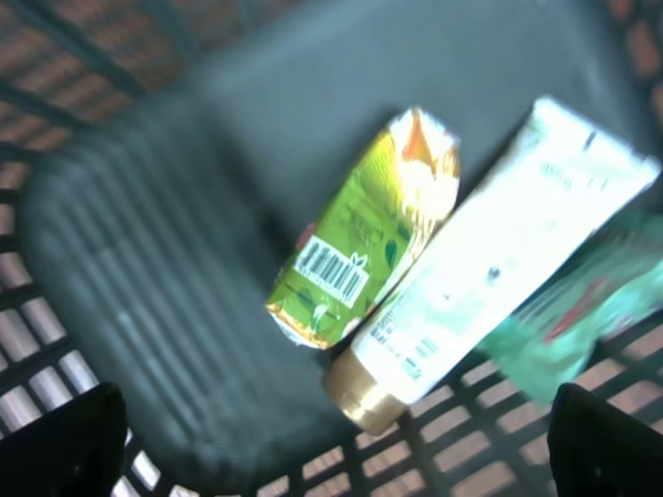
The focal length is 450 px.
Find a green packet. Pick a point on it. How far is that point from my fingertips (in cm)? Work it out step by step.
Where the fingertips would meet: pixel (326, 408), depth ≈ 9.5 cm
Green packet: pixel (391, 206), depth ≈ 23.7 cm
Forward = object depth - fingertip depth = 23.7 - 9.5 = 14.2 cm
Right of the fingertips ≈ 3.3 cm
Down from the fingertips ≈ -5.6 cm
Total distance = sqrt(forward^2 + right^2 + down^2) = sqrt(14.2^2 + 3.3^2 + (-5.6)^2) = 15.6 cm
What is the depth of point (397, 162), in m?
0.24
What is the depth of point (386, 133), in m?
0.24
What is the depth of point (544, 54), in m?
0.27
